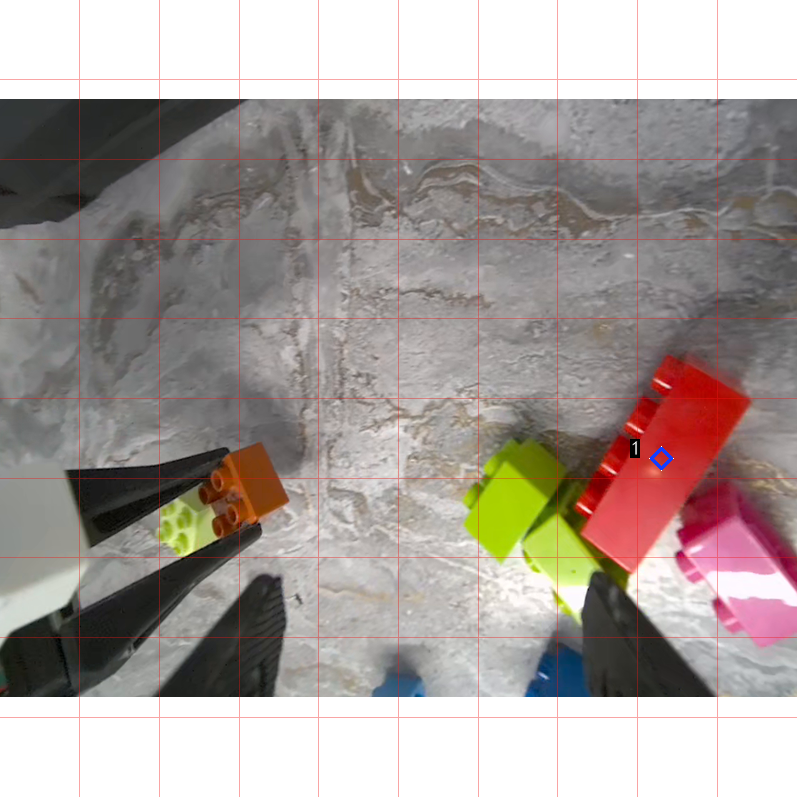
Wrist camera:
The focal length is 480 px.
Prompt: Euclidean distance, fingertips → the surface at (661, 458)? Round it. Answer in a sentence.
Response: From the end effector fingertips to the surface at (661, 458) it is 9 cm.

